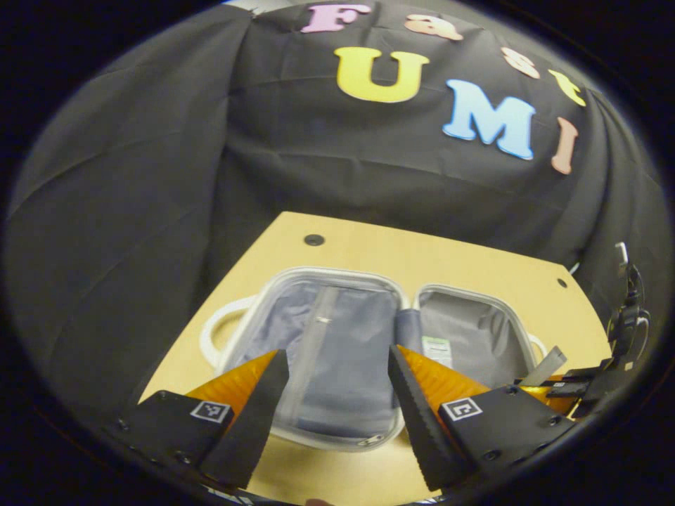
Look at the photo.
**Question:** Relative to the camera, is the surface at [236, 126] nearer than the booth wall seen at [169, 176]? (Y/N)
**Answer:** N.

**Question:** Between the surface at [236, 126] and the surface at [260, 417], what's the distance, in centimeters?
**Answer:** Close to 114.1 centimeters.

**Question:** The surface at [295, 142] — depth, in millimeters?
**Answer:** Maybe 818 millimeters.

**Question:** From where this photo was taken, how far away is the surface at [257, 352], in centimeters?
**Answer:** 26.9 centimeters or so.

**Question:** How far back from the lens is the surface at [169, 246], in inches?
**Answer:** The depth is 27.9 inches.

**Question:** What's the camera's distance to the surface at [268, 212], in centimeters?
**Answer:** It's roughly 103.1 centimeters from the lens.

